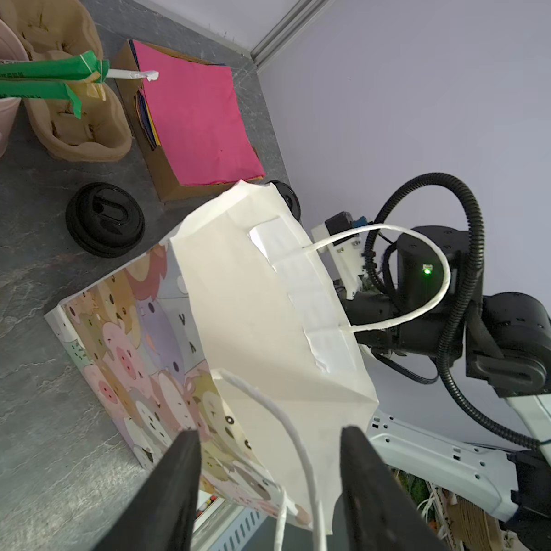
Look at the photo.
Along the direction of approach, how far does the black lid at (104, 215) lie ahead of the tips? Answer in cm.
About 31 centimetres along the axis.
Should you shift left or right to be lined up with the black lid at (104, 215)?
Left, as far as I can tell.
